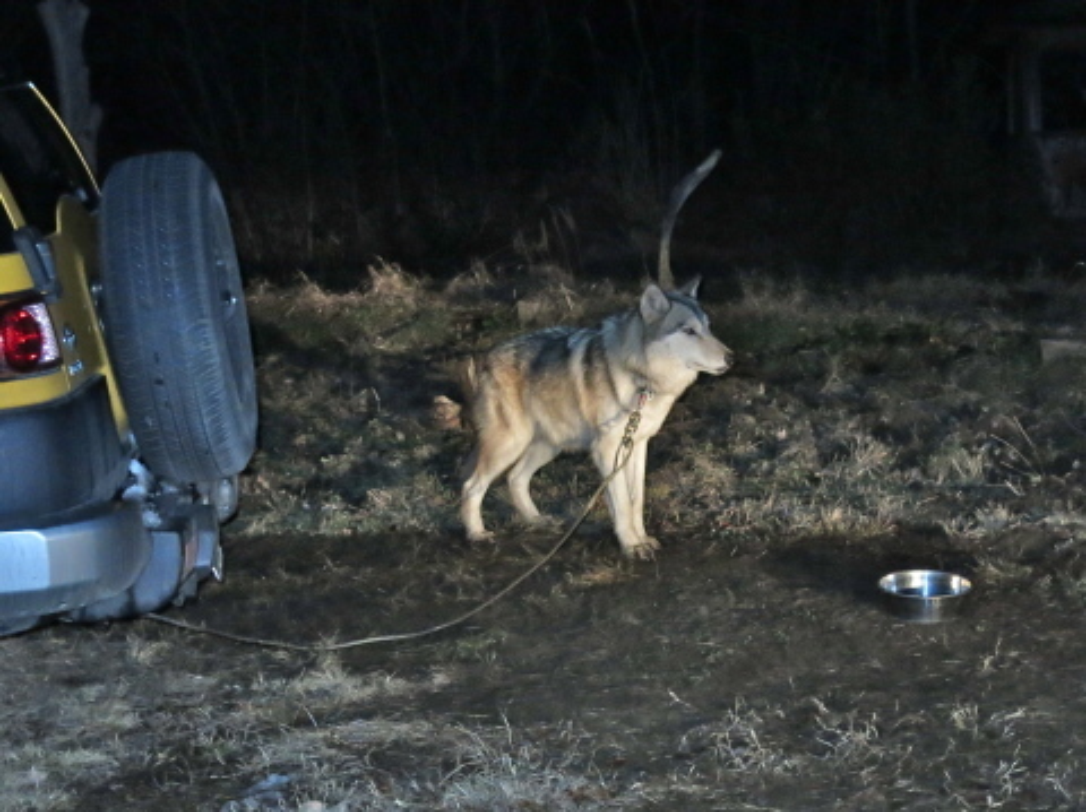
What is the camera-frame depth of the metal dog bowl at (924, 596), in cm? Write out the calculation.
Edge pixels: (878, 589), (972, 589)
Physical size across the line of sight ≈ 39.1 cm
Size in the image = 972 − 878 = 94 px
Focal length ≈ 1640 px
Distance = focal length × physical size ÷ size in the image = 1640 × 39.1 ÷ 94 = 682.2 cm
